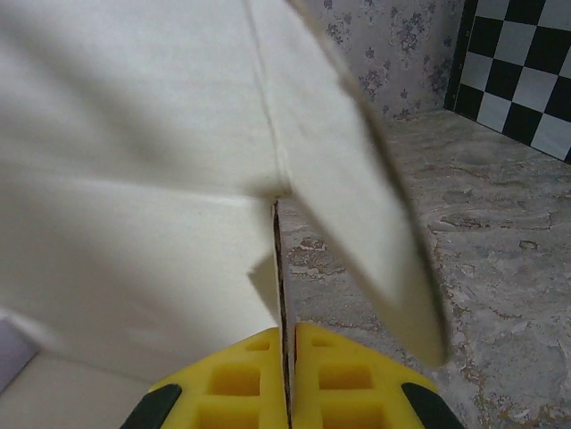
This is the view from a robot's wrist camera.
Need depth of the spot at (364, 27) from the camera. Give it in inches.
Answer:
Somewhere near 17.6 inches.
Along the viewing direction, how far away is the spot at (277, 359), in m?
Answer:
Its depth is about 0.074 meters.
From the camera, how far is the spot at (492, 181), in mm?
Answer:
357 millimeters.
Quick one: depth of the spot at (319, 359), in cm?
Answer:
Roughly 7.3 centimeters.
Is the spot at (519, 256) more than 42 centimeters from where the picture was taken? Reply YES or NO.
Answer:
NO.
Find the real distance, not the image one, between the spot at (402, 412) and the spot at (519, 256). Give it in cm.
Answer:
roughly 27.8 centimeters
